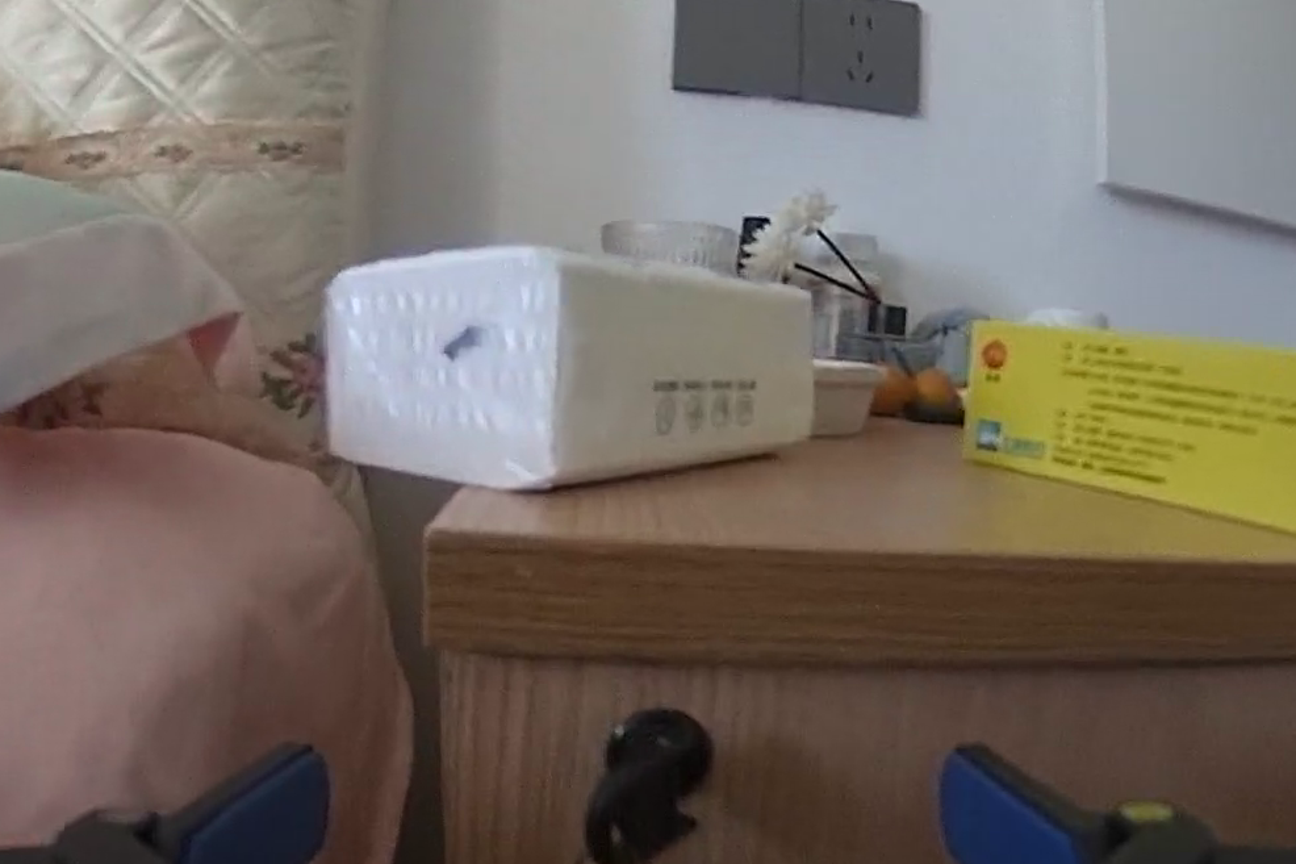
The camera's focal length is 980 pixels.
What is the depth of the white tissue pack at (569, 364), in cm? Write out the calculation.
Physical span ≈ 5.5 cm
Opposite edges: (569, 253), (569, 483)
Apparent span = 483 - 253 = 230 px
Depth = focal length · physical span / apparent span = 980 · 5.5 / 230 = 23.4 cm
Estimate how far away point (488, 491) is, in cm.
23.7
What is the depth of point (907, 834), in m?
0.222
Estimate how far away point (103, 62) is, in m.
0.436
